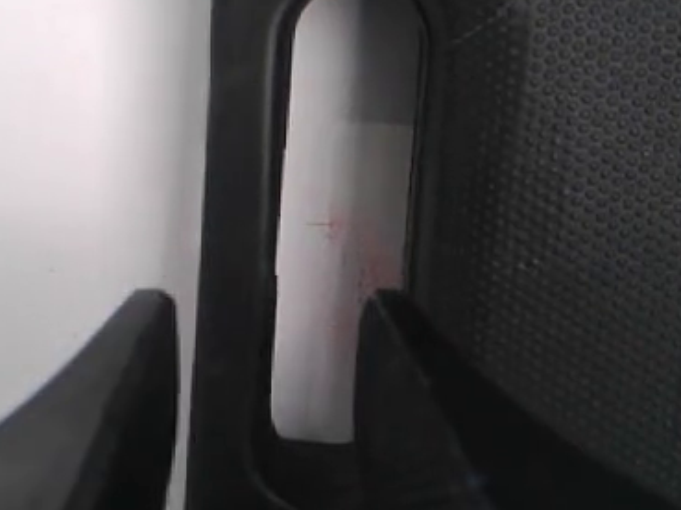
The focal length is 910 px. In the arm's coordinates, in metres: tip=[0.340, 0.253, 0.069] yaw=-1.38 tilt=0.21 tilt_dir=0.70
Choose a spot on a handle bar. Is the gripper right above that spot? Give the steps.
Handle bar: pixel (233, 167)
Where the gripper would land: (285, 291)
Offset right in the image ≈ -0.010 m
Offset up in the image ≈ 0.023 m
Image right, in the arm's axes = (cos(yaw), sin(yaw)) = (cos(-1.38), sin(-1.38)) = (0.190, -0.982)
Image up, in the arm's axes = (-sin(yaw), cos(yaw)) = (0.982, 0.190)
Move = offset right × image right + offset up × image up = -0.010 × (0.190, -0.982) + 0.023 × (0.982, 0.190) = (0.021, 0.014) m
Goal = tip + move = (0.340, 0.253) + (0.021, 0.014) = (0.361, 0.267) m
Distance to move = √(0.021² + 0.014²) = 0.025 m
Lined up (within 0.02 m)? 0.025 ≥ 0.02, so no
